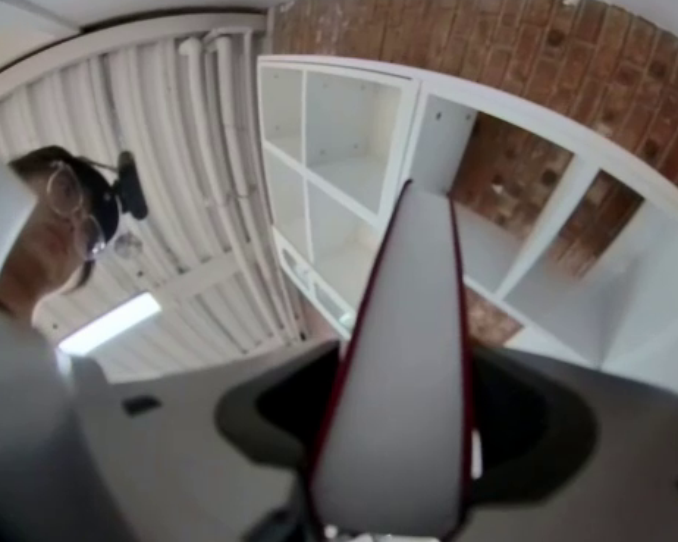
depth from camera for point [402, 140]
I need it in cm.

The distance between the lens and point [402, 140] is 29.3 centimeters.

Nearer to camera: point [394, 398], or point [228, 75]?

Weighing point [394, 398] against point [228, 75] for camera distance, the nearer is point [394, 398].

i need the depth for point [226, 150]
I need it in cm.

The scene depth at point [226, 150] is 139.1 centimeters.

